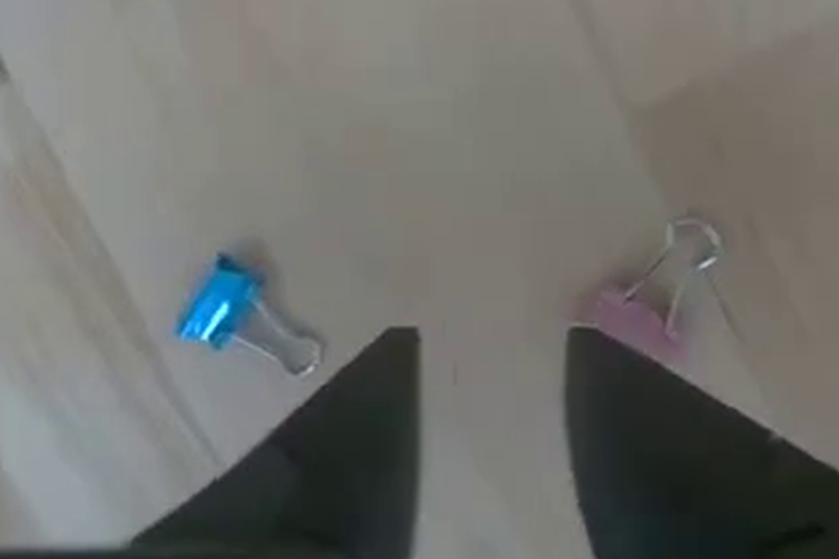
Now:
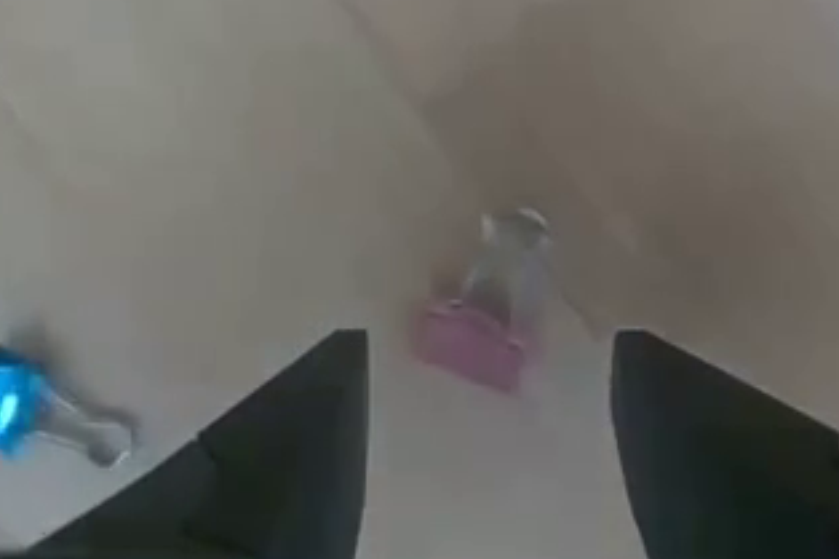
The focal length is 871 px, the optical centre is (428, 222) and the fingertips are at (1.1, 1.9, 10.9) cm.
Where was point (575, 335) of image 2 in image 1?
[723, 339]
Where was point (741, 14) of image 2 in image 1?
out of view
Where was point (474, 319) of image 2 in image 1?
[639, 311]
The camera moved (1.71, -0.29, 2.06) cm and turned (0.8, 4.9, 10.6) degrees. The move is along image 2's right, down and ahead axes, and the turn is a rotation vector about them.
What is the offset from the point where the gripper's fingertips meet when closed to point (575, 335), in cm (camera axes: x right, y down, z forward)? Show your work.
Same point in image 1: (723, 339)
Lens distortion: small
With the camera's turn undone = (723, 339) rotated by (-0.8, -4.9, -10.6) degrees = (660, 300)
Parallax in x = 660 - 575 = 85 px
Pixels from centre = 660 - 428 = 232 px
Depth = (focal length * move right - pixels from centre * move ahead) / parallax = (871 * 1.71 - 232 * 2.06) / 85 = (1489.41 - 477.92) / 85 = 1011.49 / 85 = 11.9 cm
Right of the camera = (x - centre x) * depth / focal length = (575 - 428) * 11.9 / 871 = 2.0 cm
Down from the camera = (y - centre y) * depth / focal length = (335 - 222) * 11.9 / 871 = 1.5 cm
Offset = (right, down, depth) - fingertips = (2.0, 1.5, 11.9) - (1.1, 1.9, 10.9) = (0.9, -0.4, 1.0) cm
Is that point where the fingertips would close? maybe
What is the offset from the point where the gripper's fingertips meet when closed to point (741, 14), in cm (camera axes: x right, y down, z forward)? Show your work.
Same point in image 1: out of view, so can't triangulate
Estimated depth ≈ 10.4 cm
Right of the camera = (x - centre x) * depth / focal length = (741 - 428) * 10.4 / 871 = 3.7 cm
Down from the camera = (y - centre y) * depth / focal length = (14 - 222) * 10.4 / 871 = -2.5 cm
Offset = (right, down, depth) - fingertips = (3.7, -2.5, 10.4) - (1.1, 1.9, 10.9) = (2.6, -4.4, -0.5) cm
Is that point where the fingertips would close? no
